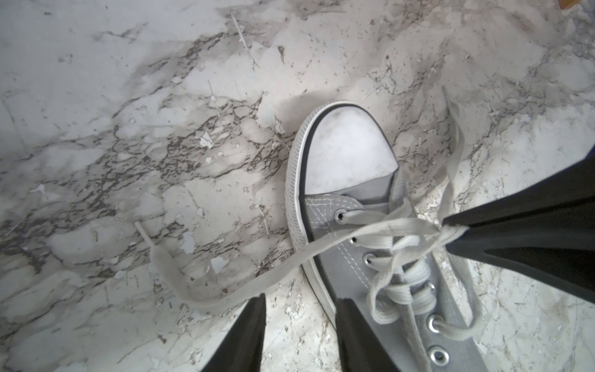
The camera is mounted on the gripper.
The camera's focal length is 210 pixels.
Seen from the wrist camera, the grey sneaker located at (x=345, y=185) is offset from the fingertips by 3 centimetres to the right.
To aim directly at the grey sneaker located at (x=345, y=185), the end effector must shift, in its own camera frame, up.
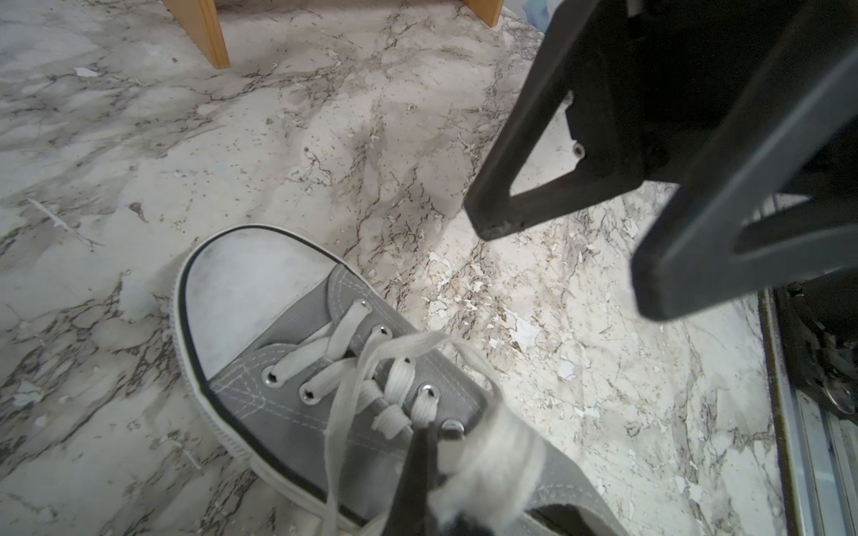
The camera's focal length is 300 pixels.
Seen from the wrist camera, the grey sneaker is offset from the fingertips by 5 centimetres to the left.
